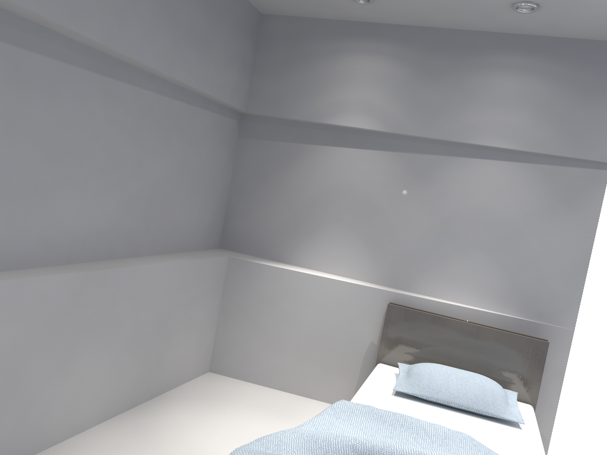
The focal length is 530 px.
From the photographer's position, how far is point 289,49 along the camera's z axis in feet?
12.9

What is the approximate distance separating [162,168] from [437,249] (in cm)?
195

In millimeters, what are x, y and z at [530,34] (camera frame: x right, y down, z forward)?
(1482, -1265, 3437)

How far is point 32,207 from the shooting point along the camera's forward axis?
7.98ft

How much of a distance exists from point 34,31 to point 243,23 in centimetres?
176

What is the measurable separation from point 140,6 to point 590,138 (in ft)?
9.20

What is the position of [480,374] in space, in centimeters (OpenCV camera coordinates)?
(106, 89, 316)

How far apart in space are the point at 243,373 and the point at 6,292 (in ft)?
6.76

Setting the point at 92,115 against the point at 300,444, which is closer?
the point at 300,444

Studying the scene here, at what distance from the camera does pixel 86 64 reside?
258 centimetres

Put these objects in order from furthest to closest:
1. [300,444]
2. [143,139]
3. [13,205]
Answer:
1. [143,139]
2. [13,205]
3. [300,444]

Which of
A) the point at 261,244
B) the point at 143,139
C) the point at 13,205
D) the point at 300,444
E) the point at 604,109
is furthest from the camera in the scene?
the point at 261,244

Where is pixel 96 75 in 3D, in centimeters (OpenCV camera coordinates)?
(-104, -77, 265)

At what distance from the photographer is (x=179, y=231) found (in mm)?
3653

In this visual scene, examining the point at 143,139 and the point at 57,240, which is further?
the point at 143,139

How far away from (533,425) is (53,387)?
8.38 feet

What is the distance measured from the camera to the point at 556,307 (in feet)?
11.4

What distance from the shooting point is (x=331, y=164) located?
395cm

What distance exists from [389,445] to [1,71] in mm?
2176

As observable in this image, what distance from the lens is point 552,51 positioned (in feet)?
11.2

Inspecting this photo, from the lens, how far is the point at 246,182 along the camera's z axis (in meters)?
4.18

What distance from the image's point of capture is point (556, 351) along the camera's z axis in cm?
346

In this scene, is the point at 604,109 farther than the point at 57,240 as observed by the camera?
Yes
